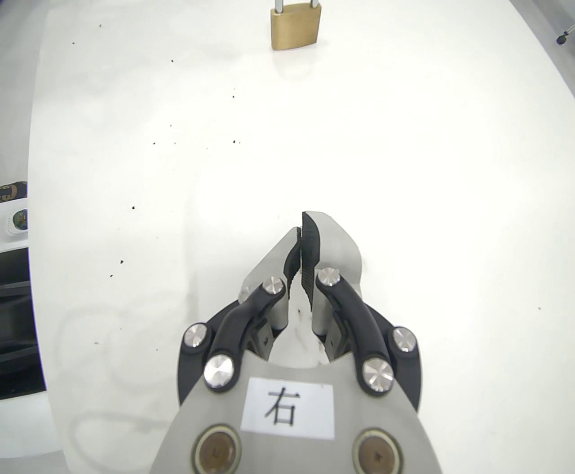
Prompt: Pixel column 150, row 283 or pixel column 517, row 95: which one is farther away from the camera?
Response: pixel column 517, row 95

Prompt: Note to self: check how much farther pixel column 427, row 212 is from the camera than pixel column 190, row 312. Roughly is fine.
Response: 1 inch

Prompt: hey which is further back, pixel column 111, row 56 or pixel column 182, row 235
Response: pixel column 111, row 56

Prompt: So how far away from us is pixel column 156, row 160 in this picture? Roughly is fine.
Response: 7 inches

Prompt: how far apart pixel column 427, row 212 and pixel column 156, row 160
Roughly is fine.
Response: 9 inches

